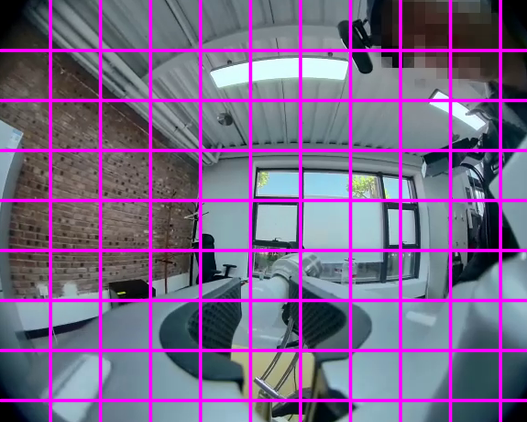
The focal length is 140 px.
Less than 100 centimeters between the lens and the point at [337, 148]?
no
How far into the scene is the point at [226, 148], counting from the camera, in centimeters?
271 centimeters
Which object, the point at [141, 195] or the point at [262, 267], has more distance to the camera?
the point at [262, 267]
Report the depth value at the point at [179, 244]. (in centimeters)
222 centimeters
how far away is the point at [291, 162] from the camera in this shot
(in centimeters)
257 centimeters
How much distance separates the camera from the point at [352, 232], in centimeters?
232 centimeters
